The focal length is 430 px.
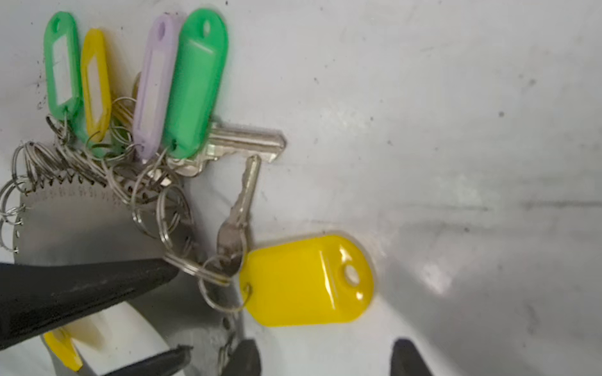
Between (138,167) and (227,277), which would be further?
(138,167)

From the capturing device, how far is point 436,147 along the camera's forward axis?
9.8cm

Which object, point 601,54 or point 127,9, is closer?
point 601,54

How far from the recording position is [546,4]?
77mm

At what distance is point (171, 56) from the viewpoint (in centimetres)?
14.2

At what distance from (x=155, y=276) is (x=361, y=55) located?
9.7 cm

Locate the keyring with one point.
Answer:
(69, 225)

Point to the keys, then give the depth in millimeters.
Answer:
[249, 142], 134 millimeters

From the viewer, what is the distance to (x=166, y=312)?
17.3 cm

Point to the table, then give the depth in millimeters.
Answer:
[588,25], 74 millimeters

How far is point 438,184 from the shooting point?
99 mm

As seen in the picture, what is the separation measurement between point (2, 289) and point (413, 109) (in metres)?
0.120

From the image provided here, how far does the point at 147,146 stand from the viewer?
158mm

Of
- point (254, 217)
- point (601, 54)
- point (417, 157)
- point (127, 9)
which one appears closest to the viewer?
point (601, 54)

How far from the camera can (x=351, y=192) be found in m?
0.115

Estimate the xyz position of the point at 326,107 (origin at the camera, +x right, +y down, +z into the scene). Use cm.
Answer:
(0.7, -2.1, 11.5)

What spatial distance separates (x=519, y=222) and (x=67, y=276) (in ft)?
0.406

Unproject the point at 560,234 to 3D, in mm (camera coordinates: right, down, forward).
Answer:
(52, 8, 86)

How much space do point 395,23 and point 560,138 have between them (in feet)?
0.140

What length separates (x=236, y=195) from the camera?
0.471 ft
